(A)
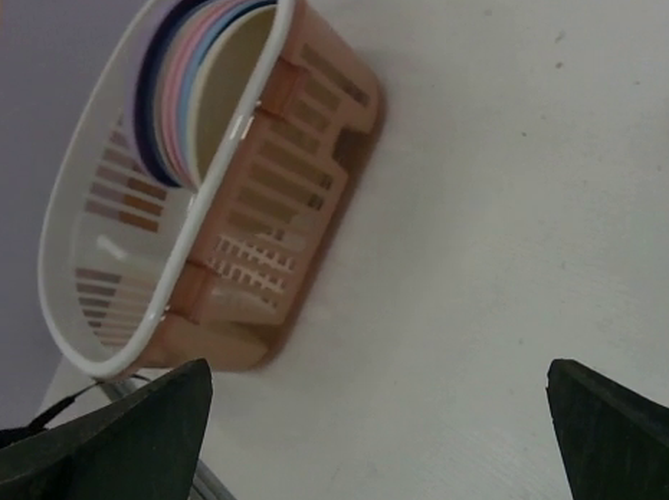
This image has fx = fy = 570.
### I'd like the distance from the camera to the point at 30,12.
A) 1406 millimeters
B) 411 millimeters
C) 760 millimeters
C

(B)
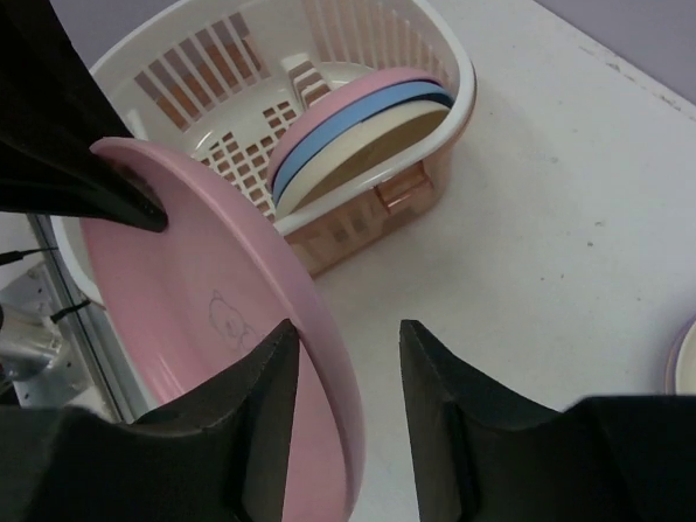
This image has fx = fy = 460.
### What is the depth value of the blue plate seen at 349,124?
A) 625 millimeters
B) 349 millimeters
B

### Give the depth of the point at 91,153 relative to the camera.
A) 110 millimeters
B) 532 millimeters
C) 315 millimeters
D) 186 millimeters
D

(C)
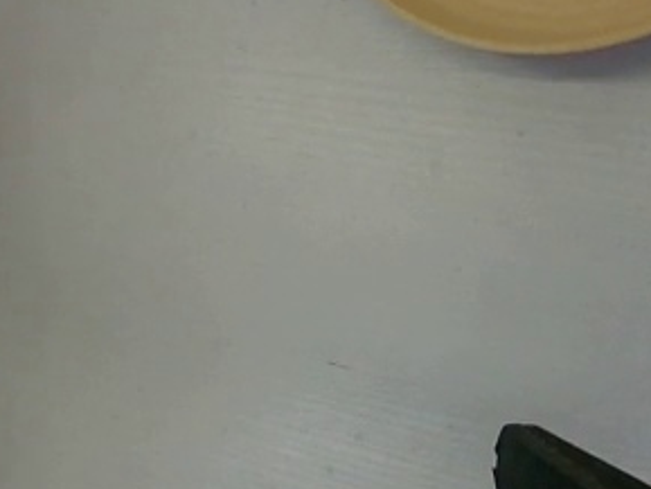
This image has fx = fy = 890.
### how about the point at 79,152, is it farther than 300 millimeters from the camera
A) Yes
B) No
A

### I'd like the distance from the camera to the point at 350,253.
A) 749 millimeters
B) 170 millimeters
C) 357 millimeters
C

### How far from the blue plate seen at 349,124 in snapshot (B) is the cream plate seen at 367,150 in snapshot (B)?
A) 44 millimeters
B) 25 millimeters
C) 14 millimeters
B

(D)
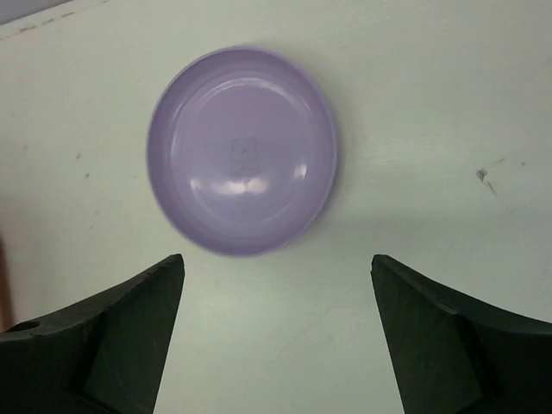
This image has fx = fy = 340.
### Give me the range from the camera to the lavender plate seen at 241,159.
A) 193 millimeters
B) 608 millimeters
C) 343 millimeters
C

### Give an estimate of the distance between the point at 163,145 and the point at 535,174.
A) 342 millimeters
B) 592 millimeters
A

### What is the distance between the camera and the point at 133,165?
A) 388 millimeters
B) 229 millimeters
A

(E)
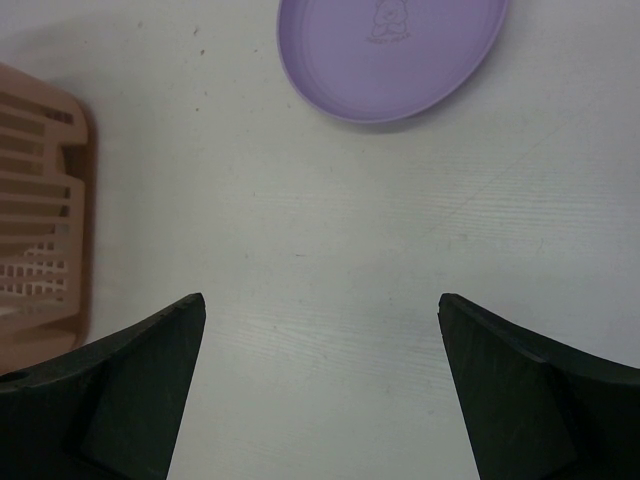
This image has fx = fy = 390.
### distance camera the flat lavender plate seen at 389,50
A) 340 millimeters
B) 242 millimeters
A

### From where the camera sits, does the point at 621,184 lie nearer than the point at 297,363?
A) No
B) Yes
B

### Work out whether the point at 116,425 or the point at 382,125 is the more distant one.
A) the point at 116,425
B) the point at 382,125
B

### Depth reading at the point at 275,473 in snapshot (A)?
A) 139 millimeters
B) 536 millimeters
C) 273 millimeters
B

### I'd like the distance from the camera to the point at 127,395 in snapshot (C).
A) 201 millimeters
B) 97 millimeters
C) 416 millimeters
C

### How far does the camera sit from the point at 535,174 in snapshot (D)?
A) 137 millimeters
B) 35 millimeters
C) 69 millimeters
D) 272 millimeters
D

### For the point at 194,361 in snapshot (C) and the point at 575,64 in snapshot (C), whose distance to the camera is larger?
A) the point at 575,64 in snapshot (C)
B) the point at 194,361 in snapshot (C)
B

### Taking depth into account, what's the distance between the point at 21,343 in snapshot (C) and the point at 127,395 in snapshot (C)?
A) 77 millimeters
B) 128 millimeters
A

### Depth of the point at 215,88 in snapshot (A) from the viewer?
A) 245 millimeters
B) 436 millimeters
B

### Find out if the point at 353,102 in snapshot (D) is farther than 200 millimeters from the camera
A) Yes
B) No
A

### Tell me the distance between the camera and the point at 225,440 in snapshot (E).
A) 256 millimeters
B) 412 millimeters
B

